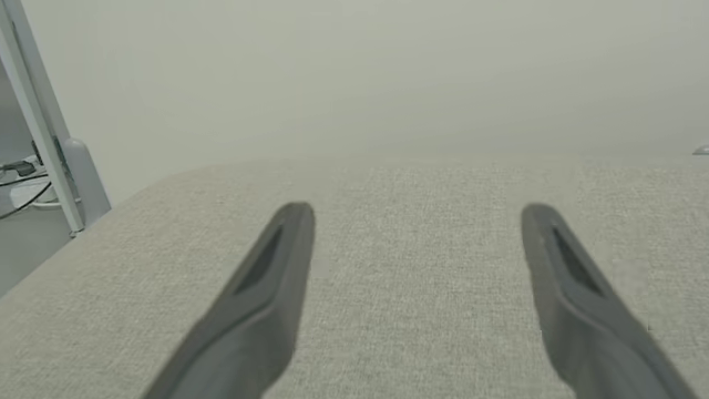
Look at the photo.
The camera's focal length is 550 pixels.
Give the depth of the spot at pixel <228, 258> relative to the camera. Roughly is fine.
36 centimetres
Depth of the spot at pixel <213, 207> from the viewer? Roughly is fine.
44 centimetres
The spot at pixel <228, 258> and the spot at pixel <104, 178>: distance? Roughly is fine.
76 centimetres
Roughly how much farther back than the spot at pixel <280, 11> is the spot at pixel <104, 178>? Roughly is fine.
27 centimetres
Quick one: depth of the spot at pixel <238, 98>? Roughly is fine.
85 centimetres
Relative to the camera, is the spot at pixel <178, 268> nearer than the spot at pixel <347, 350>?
no
